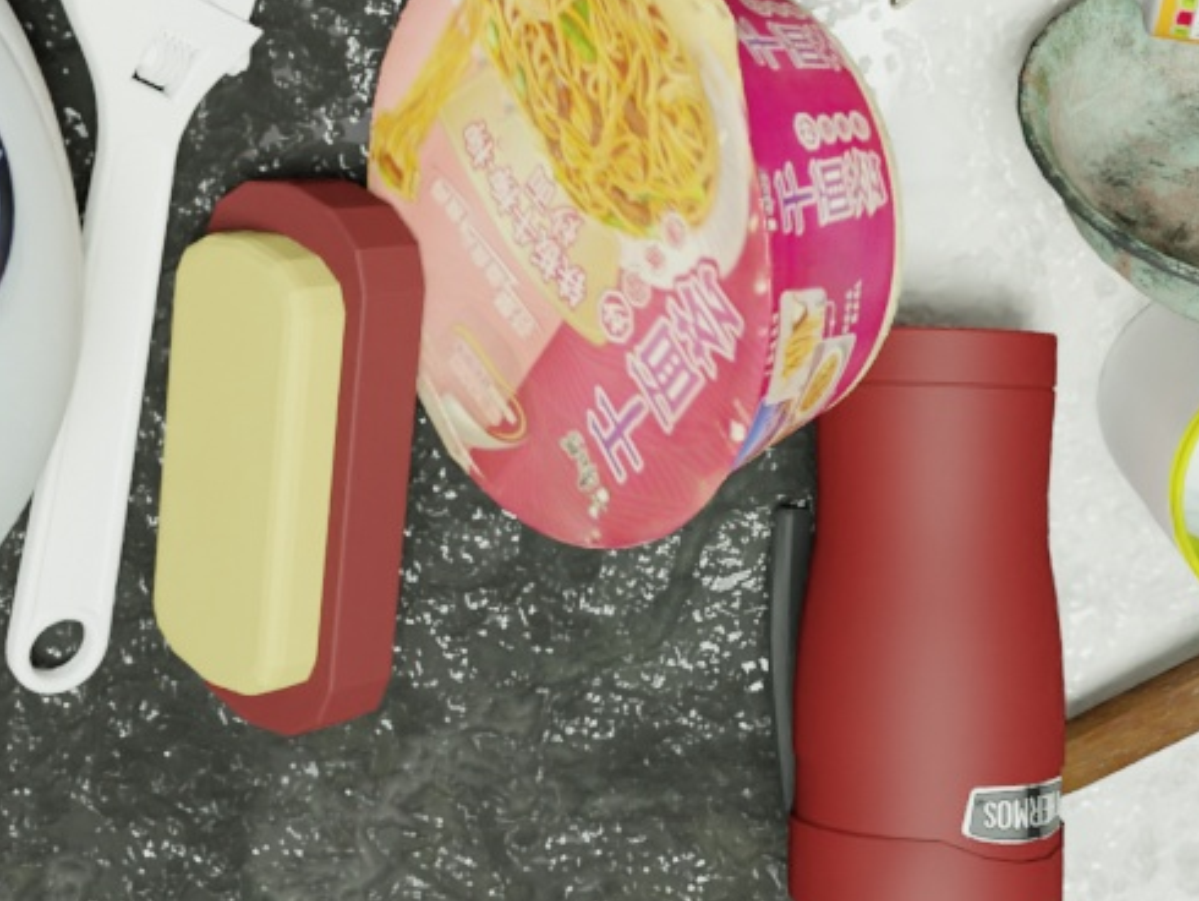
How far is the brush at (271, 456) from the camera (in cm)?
69.6
